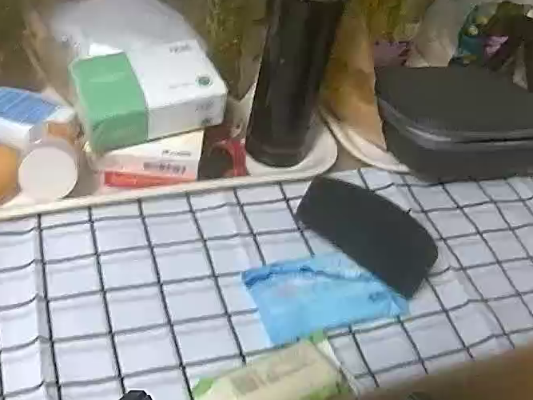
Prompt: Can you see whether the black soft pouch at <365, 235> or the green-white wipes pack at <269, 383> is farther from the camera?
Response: Looks like the black soft pouch.

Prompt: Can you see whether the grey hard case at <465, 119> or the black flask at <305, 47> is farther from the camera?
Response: Looks like the grey hard case.

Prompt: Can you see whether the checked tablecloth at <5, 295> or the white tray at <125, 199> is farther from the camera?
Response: Looks like the white tray.

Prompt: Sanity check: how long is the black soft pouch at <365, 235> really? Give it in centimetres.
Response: 13.0 cm, roughly.

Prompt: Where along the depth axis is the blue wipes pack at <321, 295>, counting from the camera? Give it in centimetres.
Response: It's roughly 47.9 cm from the lens.

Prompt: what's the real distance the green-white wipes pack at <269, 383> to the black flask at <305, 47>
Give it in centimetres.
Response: About 29.2 cm, straight-line.

